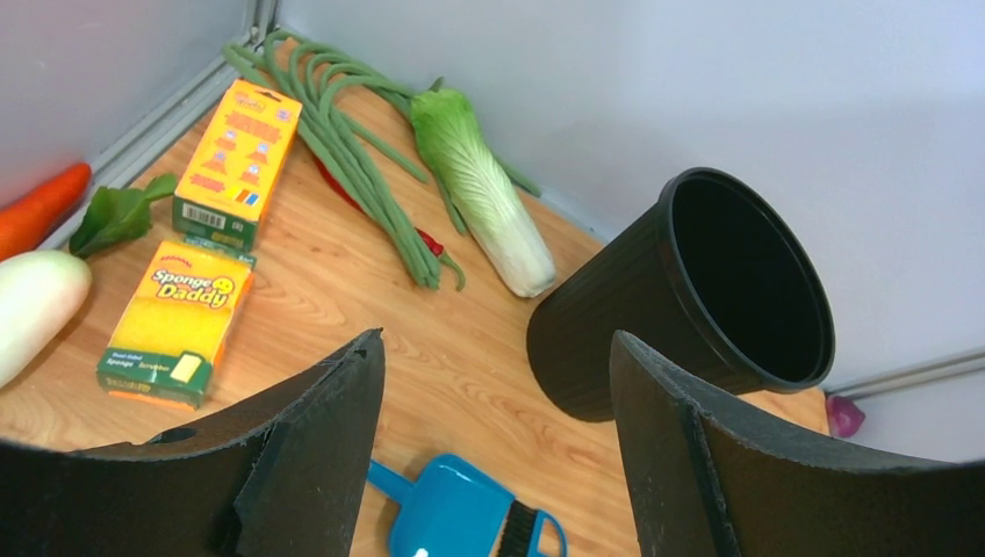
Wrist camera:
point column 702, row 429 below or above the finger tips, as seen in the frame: below
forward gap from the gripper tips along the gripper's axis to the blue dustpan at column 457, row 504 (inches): 2.6
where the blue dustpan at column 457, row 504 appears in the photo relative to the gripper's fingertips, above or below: below
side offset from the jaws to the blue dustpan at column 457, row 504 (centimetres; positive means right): -4.4
